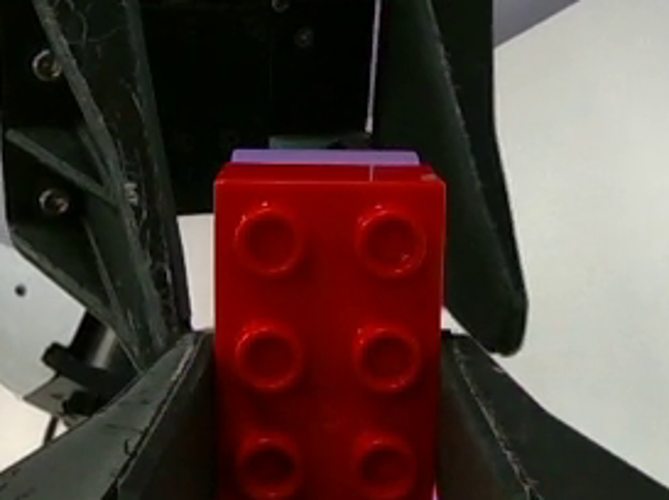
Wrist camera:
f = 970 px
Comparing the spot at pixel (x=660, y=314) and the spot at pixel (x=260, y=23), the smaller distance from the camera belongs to the spot at pixel (x=260, y=23).
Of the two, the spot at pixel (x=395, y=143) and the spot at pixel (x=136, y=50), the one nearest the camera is the spot at pixel (x=136, y=50).
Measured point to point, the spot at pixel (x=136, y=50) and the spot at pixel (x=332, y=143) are 79 mm apart.
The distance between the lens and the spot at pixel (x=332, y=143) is 240 mm.
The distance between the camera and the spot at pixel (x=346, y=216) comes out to 130 mm.
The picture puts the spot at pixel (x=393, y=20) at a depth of 210 mm.
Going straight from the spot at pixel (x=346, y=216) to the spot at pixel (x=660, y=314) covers 417 mm.
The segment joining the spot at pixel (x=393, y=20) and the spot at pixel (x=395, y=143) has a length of 27 mm.
